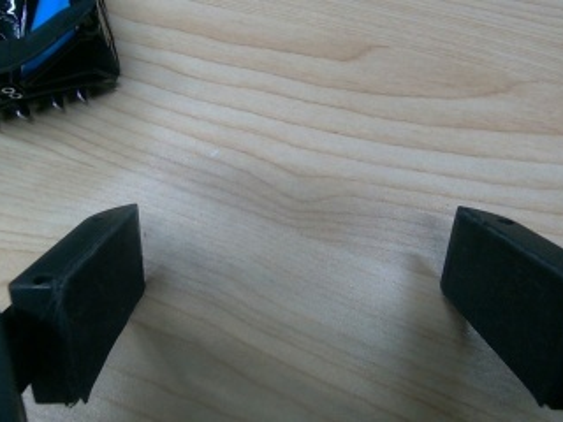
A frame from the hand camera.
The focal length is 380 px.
what's the real distance the spot at pixel (210, 123) to the spot at pixel (287, 30)
A rough figure will do.
Answer: roughly 5 centimeters
The spot at pixel (403, 101) is how far from the camera? A rough figure will do.
Answer: roughly 14 centimeters
Compute the norm of the vector from the spot at pixel (116, 201) to the spot at pixel (387, 171). A rough figure will do.
Answer: roughly 8 centimeters
